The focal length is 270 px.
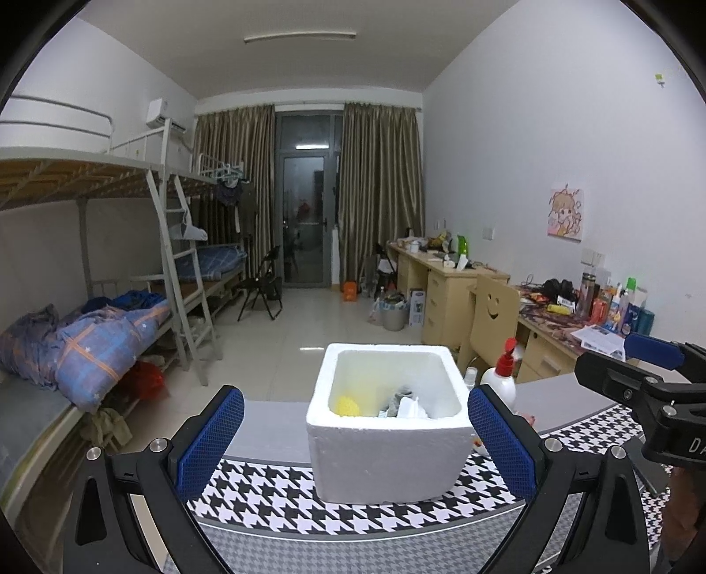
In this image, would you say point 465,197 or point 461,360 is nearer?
point 461,360

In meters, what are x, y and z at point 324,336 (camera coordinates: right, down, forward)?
(-0.276, 0.270, 2.492)

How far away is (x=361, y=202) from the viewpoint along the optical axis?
3.513 metres

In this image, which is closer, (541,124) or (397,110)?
(541,124)

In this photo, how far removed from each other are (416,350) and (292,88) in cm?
418.1

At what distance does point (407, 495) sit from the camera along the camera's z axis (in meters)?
0.282

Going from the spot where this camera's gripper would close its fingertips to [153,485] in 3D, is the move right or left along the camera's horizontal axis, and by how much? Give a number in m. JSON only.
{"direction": "left", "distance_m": 0.055}

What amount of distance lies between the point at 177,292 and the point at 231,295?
173.1 cm

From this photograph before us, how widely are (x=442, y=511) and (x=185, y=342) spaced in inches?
86.56

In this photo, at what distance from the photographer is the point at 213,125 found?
2.883 metres

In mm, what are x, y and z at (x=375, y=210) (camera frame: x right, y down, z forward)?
(281, -1331, 3585)

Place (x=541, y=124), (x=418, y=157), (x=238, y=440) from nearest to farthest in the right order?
1. (x=238, y=440)
2. (x=541, y=124)
3. (x=418, y=157)

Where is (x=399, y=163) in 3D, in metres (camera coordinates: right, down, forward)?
(0.630, -2.016, 3.390)

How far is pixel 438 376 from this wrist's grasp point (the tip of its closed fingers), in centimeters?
26.2

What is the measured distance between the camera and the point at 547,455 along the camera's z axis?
0.198 ft

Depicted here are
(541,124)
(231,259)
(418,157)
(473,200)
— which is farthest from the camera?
(418,157)

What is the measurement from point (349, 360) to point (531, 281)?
1.657 m

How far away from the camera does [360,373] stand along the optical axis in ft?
1.293

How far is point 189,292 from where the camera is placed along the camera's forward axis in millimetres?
2055

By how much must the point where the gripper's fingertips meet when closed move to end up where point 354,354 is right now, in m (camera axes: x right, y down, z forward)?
(-0.001, 0.032, 0.255)

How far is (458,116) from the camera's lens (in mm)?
2255

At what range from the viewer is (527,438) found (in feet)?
0.229

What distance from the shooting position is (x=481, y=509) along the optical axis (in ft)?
0.870

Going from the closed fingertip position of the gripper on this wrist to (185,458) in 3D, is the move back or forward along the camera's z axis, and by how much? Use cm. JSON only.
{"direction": "back", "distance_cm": 6.9}

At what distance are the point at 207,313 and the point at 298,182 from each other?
249.3cm

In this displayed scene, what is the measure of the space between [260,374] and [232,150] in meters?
3.089

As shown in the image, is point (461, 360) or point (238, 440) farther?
point (461, 360)
